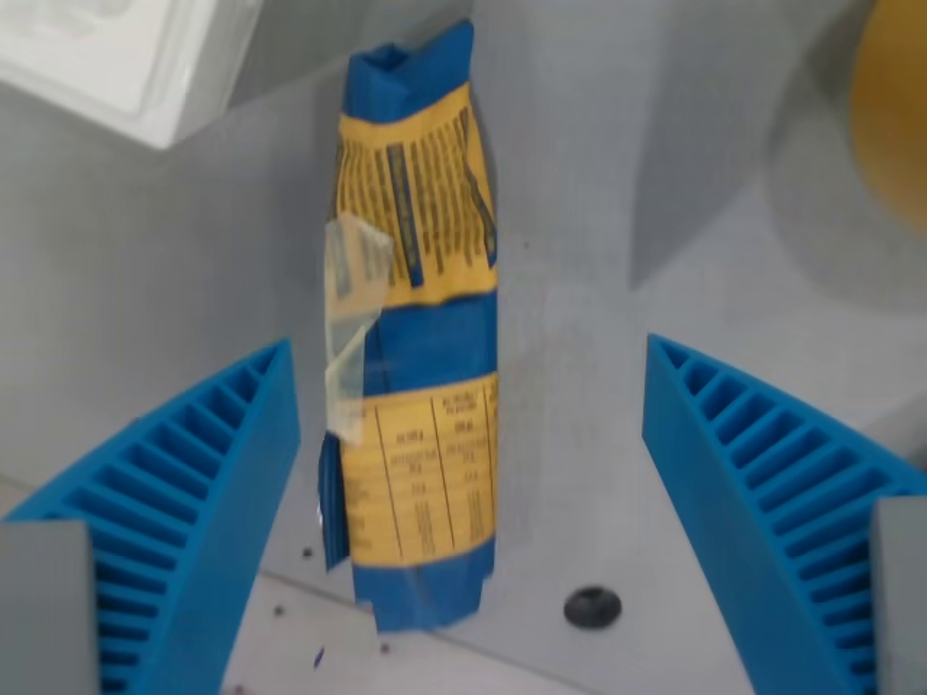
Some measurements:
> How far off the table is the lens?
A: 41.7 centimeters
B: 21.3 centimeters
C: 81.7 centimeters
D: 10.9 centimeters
B
